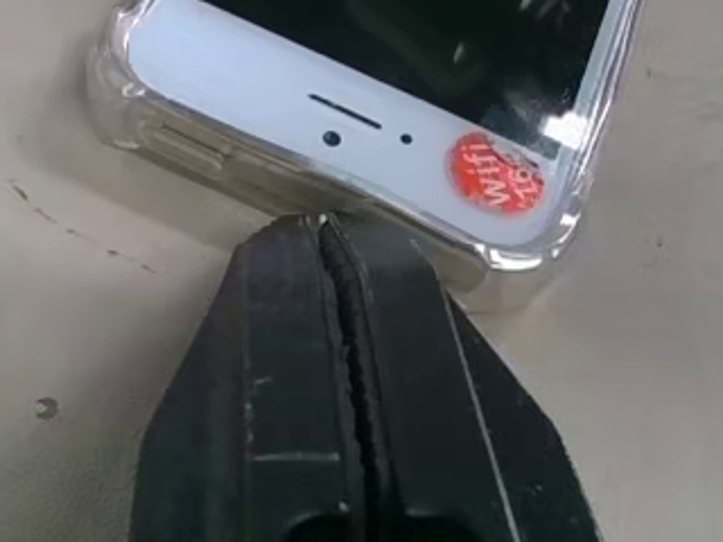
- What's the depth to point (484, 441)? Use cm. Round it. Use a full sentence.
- Point (484, 441) appears at a camera distance of 6 cm.
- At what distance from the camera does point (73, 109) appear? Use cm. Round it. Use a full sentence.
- In camera coordinates, point (73, 109) has a depth of 11 cm.
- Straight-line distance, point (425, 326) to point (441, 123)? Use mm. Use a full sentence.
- The straight-line distance between point (425, 326) and point (441, 123) is 45 mm.
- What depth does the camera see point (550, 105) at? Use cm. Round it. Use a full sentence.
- From the lens, point (550, 105) is about 12 cm away.
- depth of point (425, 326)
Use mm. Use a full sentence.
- In this image, the depth of point (425, 326) is roughly 72 mm.
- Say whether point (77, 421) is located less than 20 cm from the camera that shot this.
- Yes
